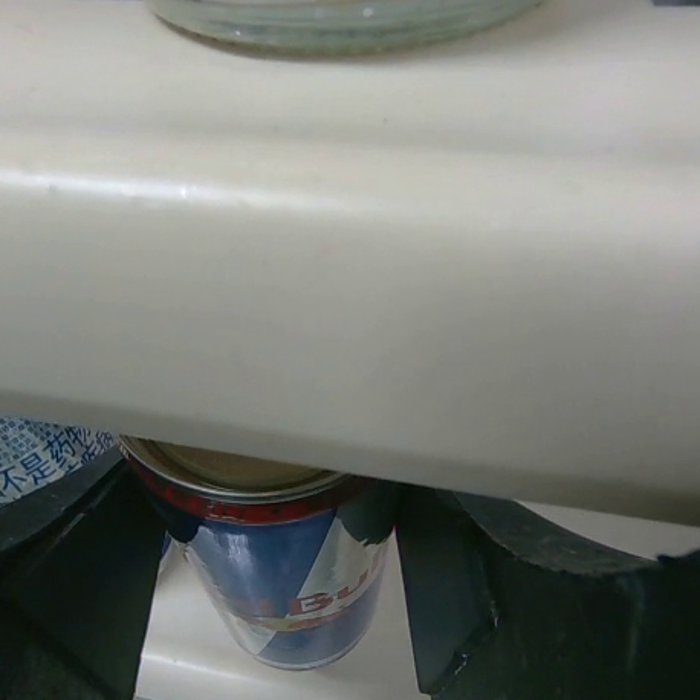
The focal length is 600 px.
**Question:** Which direction and how far sideways to align the fingertips with the can located at x=285, y=541 in millimeters? Count left as positive.
**Answer:** -3

